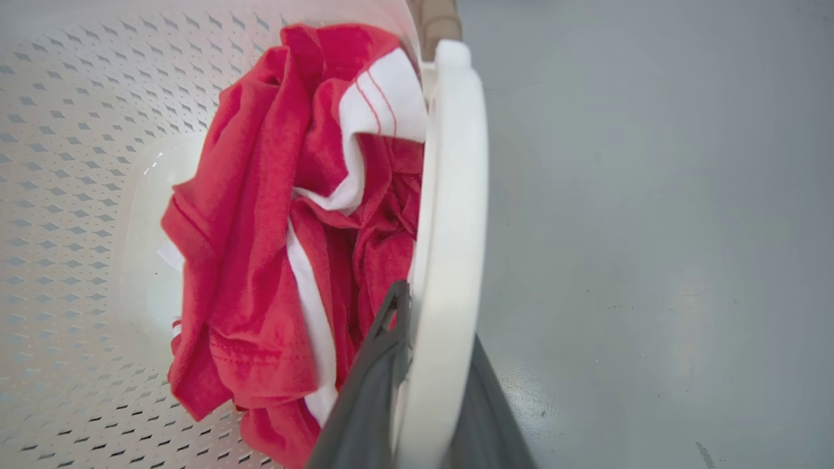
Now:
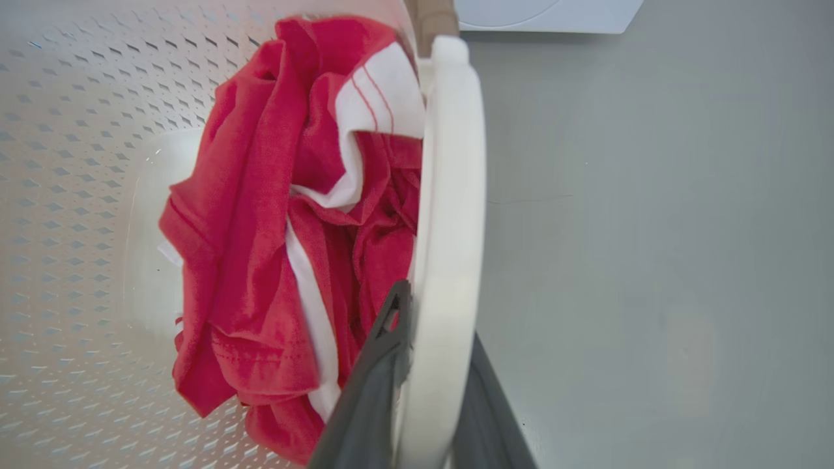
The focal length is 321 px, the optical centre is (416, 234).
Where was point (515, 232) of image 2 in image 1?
[513, 220]
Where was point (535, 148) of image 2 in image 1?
[533, 133]
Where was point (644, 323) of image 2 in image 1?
[649, 314]
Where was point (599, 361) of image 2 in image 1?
[603, 355]
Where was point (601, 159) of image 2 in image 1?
[602, 143]
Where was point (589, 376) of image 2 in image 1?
[593, 371]
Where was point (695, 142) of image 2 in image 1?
[700, 124]
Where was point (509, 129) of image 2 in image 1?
[506, 114]
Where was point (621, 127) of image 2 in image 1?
[623, 110]
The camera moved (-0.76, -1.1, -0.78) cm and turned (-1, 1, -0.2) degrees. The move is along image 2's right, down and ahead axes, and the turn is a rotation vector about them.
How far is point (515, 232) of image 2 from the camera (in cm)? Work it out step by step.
Same point in image 1: (513, 220)
Lens distortion: small
With the camera's turn undone = (513, 220) rotated by (1, -1, 0.2) degrees = (507, 215)
Shift in y = 215 - 232 = -17 px
Pixels from centre = 215 - 234 = -19 px
Depth = (focal length · move down - pixels from centre · move ahead) / shift = (321 · (-1.1) - (-19) · (-0.78)) / (-17) = (-353.1 - 14.82) / (-17) = -367.92 / (-17) = 21.6 cm
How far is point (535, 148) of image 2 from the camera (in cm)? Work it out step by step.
Same point in image 1: (533, 133)
Lens distortion: small
With the camera's turn undone = (533, 133) rotated by (1, -1, 0.2) degrees = (528, 128)
Shift in y = 128 - 148 = -20 px
Pixels from centre = 128 - 234 = -106 px
Depth = (focal length · move down - pixels from centre · move ahead) / shift = (321 · (-1.1) - (-106) · (-0.78)) / (-20) = (-353.1 - 82.68) / (-20) = -435.78 / (-20) = 21.8 cm
